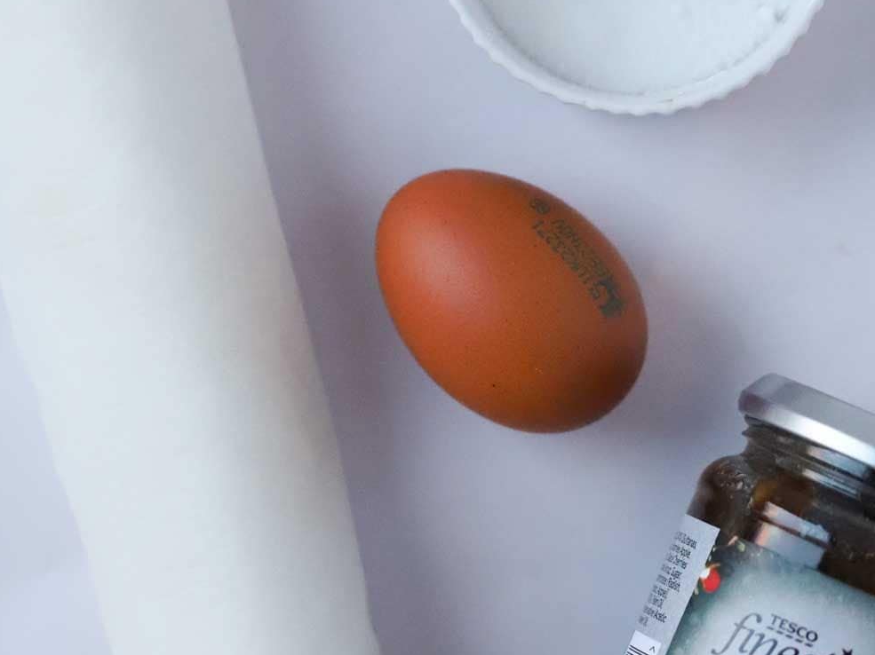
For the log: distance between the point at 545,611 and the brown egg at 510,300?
Approximately 0.081 m
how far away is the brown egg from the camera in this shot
Approximately 0.370 m
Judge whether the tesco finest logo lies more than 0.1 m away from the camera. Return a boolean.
True
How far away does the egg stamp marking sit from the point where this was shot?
Approximately 0.378 m
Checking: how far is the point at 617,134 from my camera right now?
Approximately 0.419 m
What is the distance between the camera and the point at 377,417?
Approximately 0.423 m
